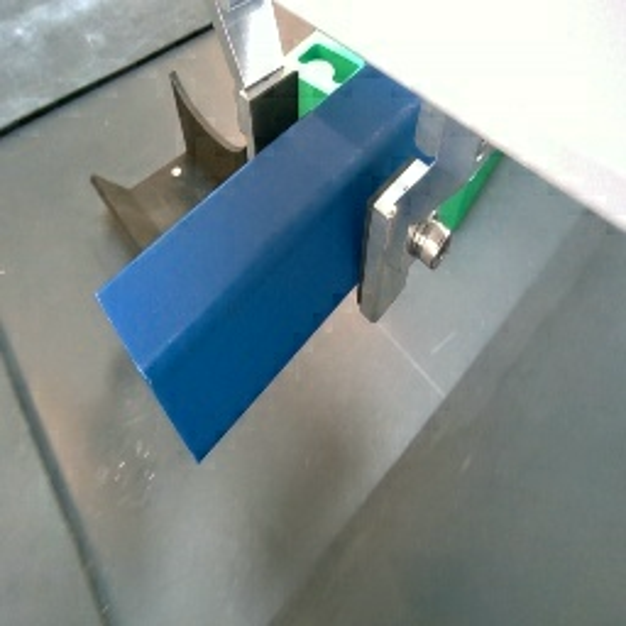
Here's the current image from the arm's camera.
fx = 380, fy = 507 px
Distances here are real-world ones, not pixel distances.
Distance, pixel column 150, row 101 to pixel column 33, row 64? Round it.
13 cm

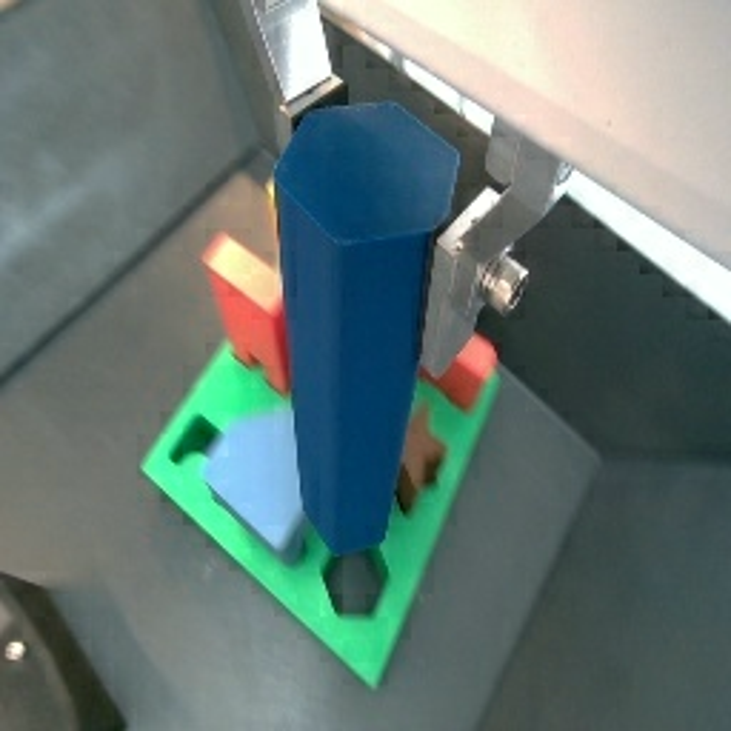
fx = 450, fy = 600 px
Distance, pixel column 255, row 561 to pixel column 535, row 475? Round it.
27 cm

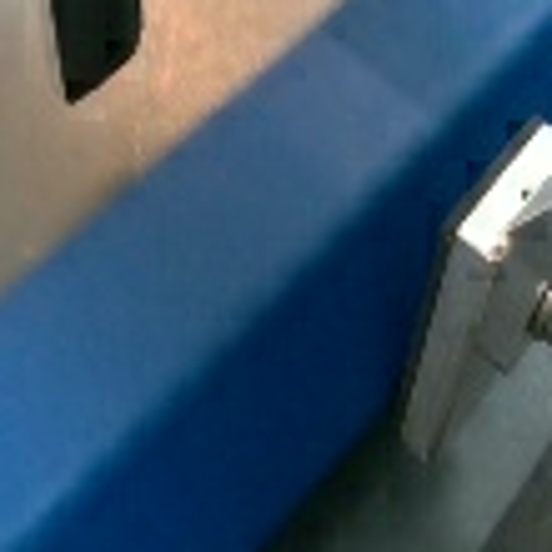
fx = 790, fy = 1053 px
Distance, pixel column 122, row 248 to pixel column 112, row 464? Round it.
3 cm

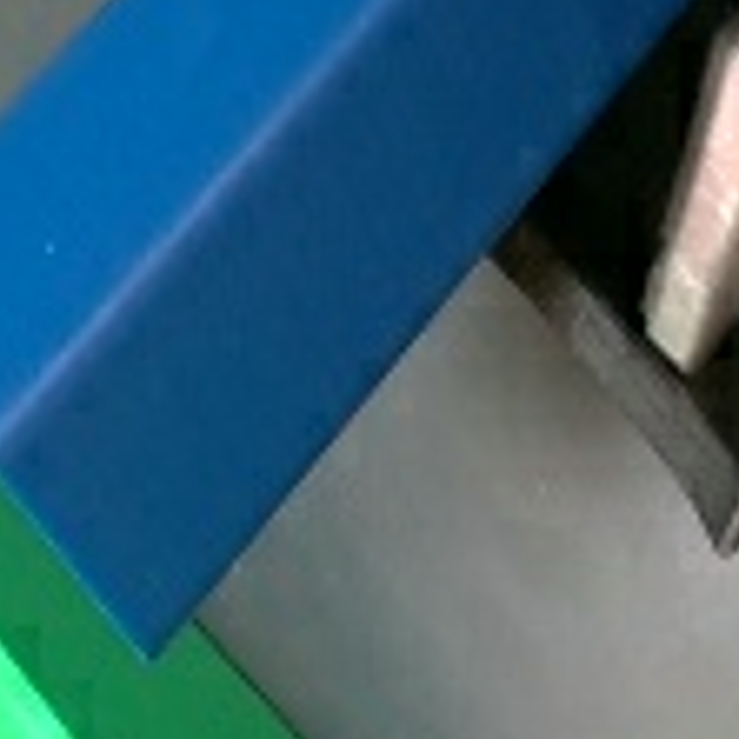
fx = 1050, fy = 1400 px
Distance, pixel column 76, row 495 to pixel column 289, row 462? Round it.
2 cm

